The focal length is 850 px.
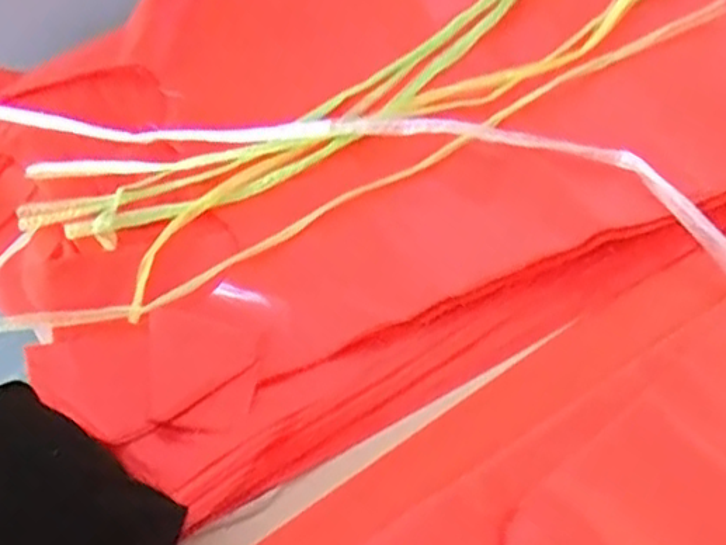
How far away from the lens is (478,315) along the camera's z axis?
1.523ft

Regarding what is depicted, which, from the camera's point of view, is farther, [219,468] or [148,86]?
[148,86]

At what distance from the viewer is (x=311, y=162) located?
51.9 cm

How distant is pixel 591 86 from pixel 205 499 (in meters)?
0.339

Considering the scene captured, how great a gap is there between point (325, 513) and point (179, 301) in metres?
0.142

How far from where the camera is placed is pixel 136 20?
592 mm

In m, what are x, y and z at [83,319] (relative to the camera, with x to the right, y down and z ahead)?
(-0.154, 0.026, 0.459)

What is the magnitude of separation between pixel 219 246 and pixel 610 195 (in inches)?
8.98

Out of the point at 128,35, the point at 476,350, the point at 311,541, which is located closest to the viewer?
the point at 311,541

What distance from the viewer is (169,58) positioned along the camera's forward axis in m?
0.584

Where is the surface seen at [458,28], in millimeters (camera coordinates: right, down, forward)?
(63, -161, 561)

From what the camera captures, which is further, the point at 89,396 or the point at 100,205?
the point at 100,205

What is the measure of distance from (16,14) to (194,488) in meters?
0.575

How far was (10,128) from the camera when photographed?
0.550 metres

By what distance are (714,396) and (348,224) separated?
215 mm

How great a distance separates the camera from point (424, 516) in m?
0.411

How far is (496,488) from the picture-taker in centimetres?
41.7

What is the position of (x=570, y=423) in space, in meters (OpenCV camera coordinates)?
(0.105, 0.076, 0.432)

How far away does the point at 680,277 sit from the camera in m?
0.477

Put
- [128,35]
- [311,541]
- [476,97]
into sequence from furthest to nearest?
[128,35], [476,97], [311,541]

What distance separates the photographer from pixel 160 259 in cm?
48.1

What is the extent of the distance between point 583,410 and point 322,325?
0.470 feet

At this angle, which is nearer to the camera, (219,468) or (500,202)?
(219,468)
